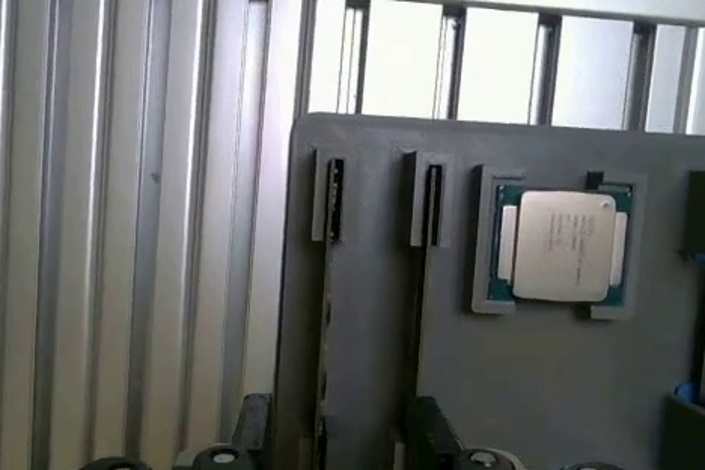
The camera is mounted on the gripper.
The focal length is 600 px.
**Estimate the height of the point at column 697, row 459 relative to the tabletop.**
2.8 cm

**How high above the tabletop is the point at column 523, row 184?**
1.8 cm

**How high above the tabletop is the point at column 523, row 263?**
2.1 cm

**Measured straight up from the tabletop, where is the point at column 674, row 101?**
0.0 cm

